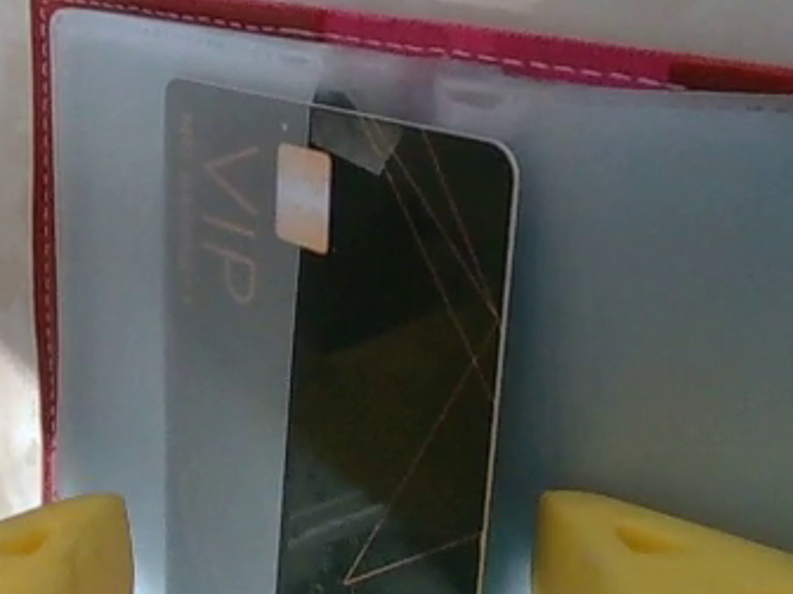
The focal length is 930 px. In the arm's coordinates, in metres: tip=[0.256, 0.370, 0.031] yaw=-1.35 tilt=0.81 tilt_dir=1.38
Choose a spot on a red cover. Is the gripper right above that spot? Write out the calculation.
Red cover: pixel (534, 55)
Spot straight below the gripper: (393, 506)
Error right in the picture ≈ 0.010 m
Error up in the picture ≈ 0.048 m
Picture right, in the arm's axes = (cos(yaw), sin(yaw)) = (cos(-1.35), sin(-1.35)) = (0.219, -0.976)
Picture up, in the arm's axes = (-sin(yaw), cos(yaw)) = (0.976, 0.219)
Move = error right × picture right + error up × picture up = 0.010 × (0.219, -0.976) + 0.048 × (0.976, 0.219) = (0.049, 0.001) m
Goal = tip + move = (0.256, 0.370) + (0.049, 0.001) = (0.305, 0.371) m
Distance to move = √(0.049² + 0.001²) = 0.049 m
Lined up (within 0.02 m)? 0.049 ≥ 0.02, so no
